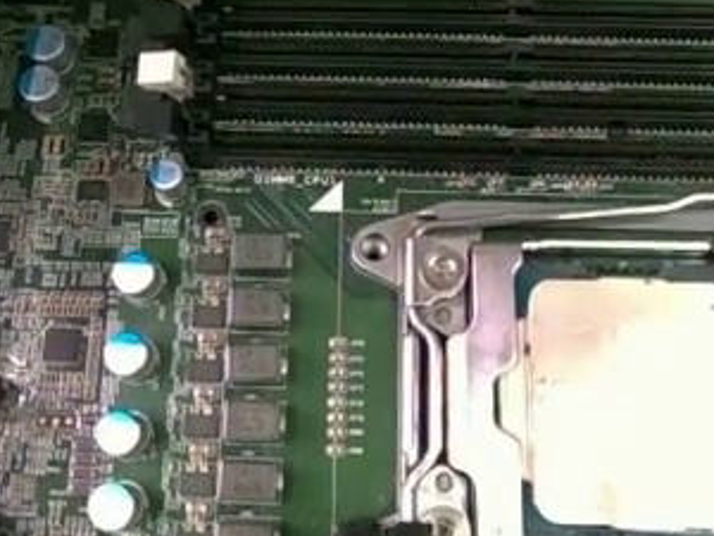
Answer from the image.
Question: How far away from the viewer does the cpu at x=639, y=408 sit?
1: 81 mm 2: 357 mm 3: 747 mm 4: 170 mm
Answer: 4

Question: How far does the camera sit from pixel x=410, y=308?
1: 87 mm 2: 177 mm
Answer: 2

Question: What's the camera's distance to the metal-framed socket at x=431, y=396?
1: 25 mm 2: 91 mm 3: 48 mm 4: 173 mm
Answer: 4

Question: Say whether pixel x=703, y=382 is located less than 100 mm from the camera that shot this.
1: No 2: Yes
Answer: 1

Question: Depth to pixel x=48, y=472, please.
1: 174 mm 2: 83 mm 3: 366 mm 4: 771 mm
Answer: 1

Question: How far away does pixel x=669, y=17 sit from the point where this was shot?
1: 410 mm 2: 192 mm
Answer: 2

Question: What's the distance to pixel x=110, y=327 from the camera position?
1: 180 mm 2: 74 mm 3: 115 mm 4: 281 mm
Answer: 1

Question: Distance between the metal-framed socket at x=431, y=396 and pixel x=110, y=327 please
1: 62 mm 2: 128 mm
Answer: 1

